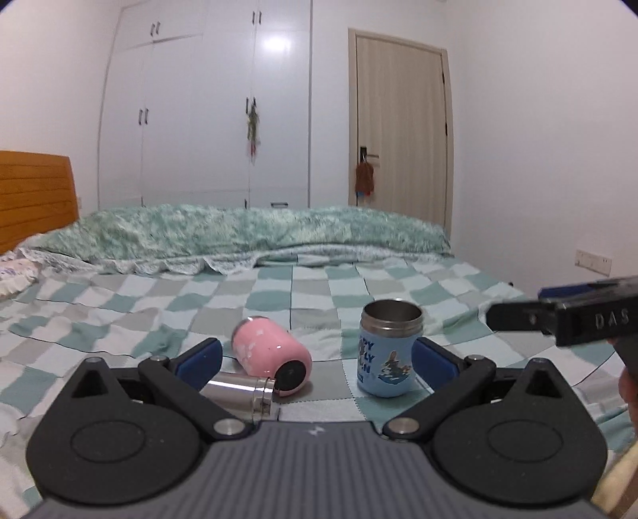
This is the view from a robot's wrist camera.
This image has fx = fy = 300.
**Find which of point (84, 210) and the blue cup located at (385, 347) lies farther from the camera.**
Point (84, 210)

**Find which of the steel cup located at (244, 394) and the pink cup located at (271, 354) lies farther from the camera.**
The pink cup

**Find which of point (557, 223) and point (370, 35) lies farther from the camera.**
Point (370, 35)

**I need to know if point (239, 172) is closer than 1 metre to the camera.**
No

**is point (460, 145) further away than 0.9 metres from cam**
Yes

